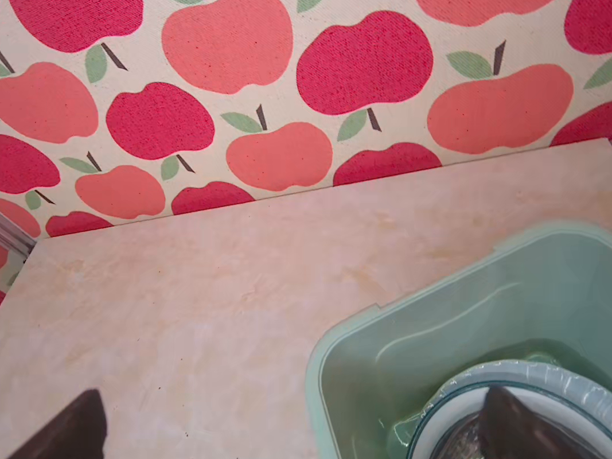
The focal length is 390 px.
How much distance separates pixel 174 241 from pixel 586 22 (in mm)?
697

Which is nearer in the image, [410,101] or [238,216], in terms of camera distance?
[410,101]

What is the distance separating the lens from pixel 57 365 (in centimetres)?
65.3

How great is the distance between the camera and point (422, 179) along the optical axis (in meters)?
0.64

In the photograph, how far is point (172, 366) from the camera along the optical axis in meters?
0.58

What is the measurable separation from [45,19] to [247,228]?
0.42 m

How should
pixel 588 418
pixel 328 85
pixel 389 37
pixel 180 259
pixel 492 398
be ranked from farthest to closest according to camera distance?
pixel 180 259
pixel 328 85
pixel 389 37
pixel 588 418
pixel 492 398

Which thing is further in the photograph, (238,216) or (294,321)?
(238,216)

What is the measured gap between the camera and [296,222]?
67.0 centimetres

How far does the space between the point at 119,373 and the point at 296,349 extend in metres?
0.29

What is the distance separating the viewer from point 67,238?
85.6 centimetres

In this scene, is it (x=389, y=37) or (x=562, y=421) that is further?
(x=389, y=37)

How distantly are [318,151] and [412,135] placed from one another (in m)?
0.15

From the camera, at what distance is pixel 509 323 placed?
0.37 m

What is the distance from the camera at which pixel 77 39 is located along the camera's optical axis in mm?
508

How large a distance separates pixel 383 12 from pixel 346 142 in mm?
199

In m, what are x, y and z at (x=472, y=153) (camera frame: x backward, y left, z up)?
(-0.611, -0.260, 0.114)

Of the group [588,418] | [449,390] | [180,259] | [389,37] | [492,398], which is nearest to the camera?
[492,398]

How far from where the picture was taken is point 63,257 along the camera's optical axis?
2.705ft

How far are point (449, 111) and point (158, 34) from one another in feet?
1.40

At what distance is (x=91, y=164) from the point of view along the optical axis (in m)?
0.69

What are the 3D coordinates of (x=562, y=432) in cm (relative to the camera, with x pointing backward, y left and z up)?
(-33.2, -20.3, -14.9)

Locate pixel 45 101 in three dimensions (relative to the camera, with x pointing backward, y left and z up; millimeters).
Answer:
(-586, 423, 194)
